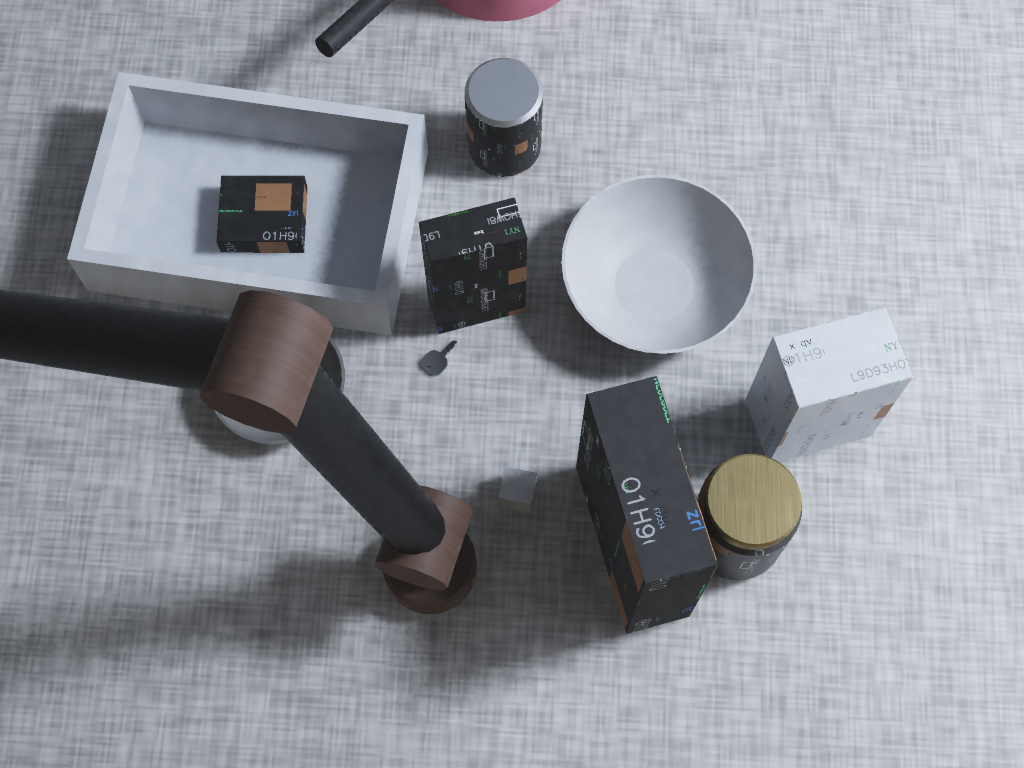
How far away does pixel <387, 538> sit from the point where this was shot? About 1.25m.
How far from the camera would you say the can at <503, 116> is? About 1.46m.
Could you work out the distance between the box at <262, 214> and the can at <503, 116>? About 0.25m.
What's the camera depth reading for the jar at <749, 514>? About 1.33m.
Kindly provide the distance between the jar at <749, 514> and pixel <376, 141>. About 0.53m.
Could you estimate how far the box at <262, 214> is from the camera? About 1.52m.
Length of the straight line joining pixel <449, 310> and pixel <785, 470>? About 0.35m.
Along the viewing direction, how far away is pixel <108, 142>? About 1.49m.
